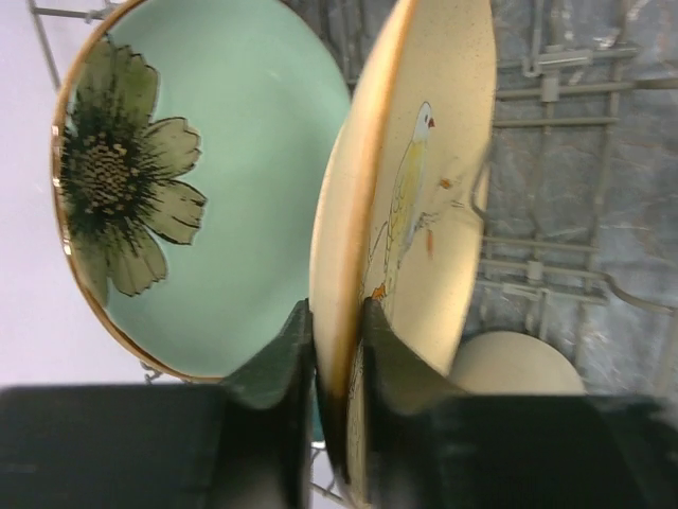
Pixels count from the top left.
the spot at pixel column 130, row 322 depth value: 17.3 cm
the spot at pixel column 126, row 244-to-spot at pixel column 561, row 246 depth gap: 6.8 cm
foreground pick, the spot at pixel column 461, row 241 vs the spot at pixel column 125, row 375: the spot at pixel column 461, row 241
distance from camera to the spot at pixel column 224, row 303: 21.8 cm
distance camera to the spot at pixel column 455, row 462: 3.2 cm
